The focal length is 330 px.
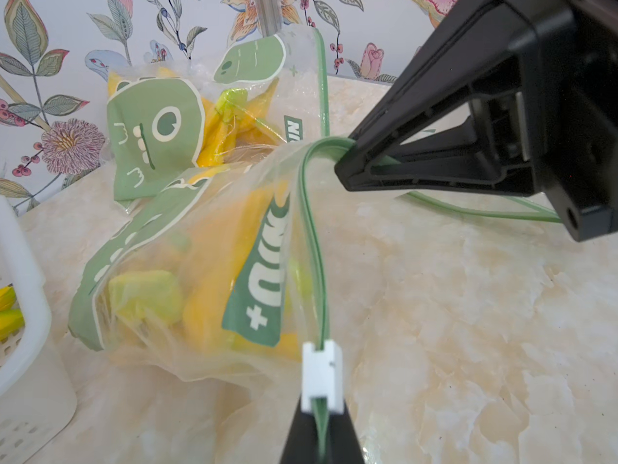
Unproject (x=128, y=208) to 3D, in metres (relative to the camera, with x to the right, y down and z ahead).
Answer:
(-0.233, -0.029, 0.435)

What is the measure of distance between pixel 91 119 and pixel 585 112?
2.048ft

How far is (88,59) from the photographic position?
49.7 cm

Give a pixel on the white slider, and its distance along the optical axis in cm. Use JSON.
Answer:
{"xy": [321, 377], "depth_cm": 8.7}

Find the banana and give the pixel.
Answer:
(213, 255)

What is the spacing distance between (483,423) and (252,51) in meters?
0.460

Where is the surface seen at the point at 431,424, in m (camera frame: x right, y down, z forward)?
(0.086, 0.125, 0.231)

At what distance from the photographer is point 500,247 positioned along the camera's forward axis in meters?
0.316

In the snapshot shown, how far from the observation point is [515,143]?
0.372ft

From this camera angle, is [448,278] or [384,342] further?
[448,278]

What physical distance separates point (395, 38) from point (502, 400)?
581mm

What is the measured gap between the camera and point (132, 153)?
414mm

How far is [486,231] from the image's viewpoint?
330 mm

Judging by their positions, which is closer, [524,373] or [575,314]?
[524,373]

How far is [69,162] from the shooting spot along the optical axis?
0.526 meters

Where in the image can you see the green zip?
[321, 285]

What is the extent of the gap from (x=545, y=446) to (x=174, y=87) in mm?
476

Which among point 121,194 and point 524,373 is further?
point 121,194

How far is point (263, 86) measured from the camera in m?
0.402

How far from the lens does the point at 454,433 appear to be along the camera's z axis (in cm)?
22.6
